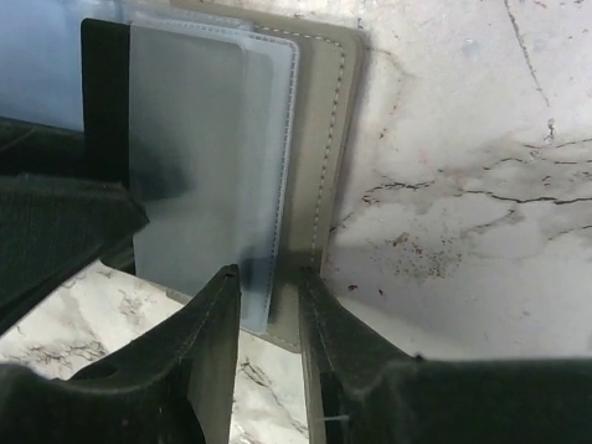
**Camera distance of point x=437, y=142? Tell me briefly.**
Depth: 12.1 centimeters.

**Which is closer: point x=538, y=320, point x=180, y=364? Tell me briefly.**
Point x=180, y=364, it seems.

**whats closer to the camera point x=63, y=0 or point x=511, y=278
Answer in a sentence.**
Point x=511, y=278 is in front.

